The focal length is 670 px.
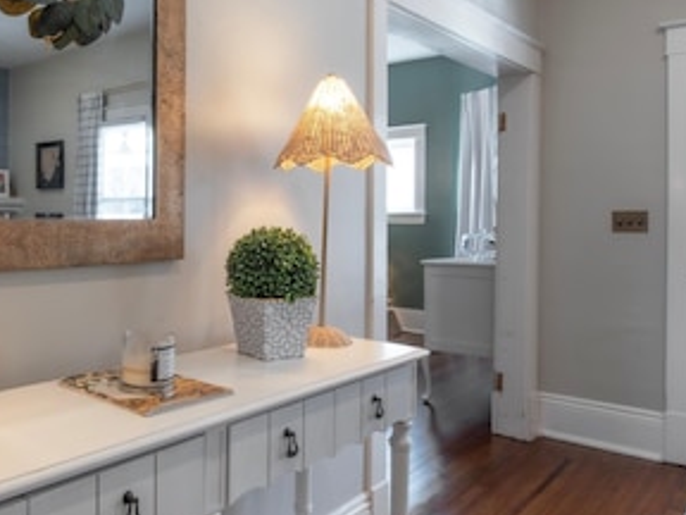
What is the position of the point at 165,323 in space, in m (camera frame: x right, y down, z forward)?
(-0.45, 0.16, 1.64)

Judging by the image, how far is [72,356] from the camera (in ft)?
4.62

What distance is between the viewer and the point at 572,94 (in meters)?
3.84

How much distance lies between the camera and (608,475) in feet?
11.1

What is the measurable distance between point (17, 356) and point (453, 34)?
232 centimetres

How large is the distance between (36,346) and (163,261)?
0.39 meters

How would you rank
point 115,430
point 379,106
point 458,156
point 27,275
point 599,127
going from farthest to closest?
point 458,156, point 599,127, point 379,106, point 27,275, point 115,430

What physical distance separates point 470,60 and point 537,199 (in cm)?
89

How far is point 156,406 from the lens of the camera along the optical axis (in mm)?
1153

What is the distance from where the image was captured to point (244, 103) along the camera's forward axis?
186 centimetres

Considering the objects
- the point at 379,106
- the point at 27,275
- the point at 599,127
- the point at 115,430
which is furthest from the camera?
the point at 599,127

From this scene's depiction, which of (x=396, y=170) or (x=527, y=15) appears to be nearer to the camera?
(x=527, y=15)

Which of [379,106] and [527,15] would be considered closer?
[379,106]

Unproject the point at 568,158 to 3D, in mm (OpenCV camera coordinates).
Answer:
(1172, -537, 3859)

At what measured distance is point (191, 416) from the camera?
45.2 inches

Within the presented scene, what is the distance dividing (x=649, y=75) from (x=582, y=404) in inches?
67.5

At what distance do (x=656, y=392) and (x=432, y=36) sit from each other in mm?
2097

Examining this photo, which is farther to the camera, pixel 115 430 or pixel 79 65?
pixel 79 65

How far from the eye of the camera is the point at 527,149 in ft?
12.6

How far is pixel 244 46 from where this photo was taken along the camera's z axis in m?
1.85

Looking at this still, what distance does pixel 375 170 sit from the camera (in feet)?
7.89

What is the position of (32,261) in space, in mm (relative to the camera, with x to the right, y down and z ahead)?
(-641, 7, 1302)

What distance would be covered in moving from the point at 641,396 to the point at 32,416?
3.30 meters
